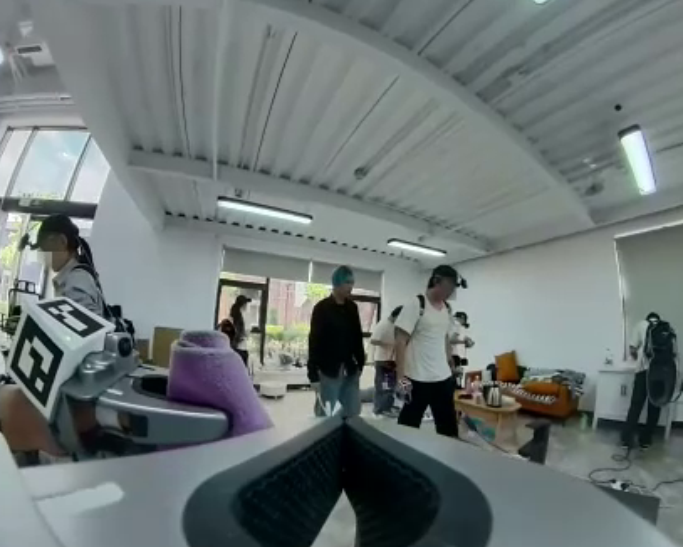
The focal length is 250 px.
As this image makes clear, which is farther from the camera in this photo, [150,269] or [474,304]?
[474,304]

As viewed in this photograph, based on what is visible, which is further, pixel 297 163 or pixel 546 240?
pixel 546 240

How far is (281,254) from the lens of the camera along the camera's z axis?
4.783m

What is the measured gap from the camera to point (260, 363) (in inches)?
173.52

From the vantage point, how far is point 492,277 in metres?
4.240

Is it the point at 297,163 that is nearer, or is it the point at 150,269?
the point at 297,163

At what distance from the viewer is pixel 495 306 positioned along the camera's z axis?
4.103 meters

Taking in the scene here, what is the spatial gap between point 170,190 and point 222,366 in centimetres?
398.3

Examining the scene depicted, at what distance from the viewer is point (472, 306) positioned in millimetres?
4525

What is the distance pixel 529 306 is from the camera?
3.544 metres

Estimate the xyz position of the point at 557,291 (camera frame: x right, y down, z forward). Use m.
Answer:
(3.297, 0.211, 3.164)

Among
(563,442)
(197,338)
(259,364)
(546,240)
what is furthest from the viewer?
(259,364)

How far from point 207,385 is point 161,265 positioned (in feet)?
15.588

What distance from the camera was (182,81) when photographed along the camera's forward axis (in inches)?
60.44

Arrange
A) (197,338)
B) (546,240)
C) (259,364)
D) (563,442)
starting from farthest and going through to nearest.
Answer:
(259,364) → (546,240) → (563,442) → (197,338)

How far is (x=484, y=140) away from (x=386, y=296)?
3897 millimetres

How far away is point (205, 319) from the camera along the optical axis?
409.7 cm

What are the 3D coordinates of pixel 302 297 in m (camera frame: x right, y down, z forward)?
(-0.756, 0.470, 4.917)

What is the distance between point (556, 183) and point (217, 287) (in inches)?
198.34

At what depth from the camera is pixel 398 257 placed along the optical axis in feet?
18.750

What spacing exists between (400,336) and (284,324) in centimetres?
334.0

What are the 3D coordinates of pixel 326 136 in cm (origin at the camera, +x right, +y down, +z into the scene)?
(-14.1, -126.0, 221.3)

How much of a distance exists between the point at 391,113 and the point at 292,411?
3.638 m
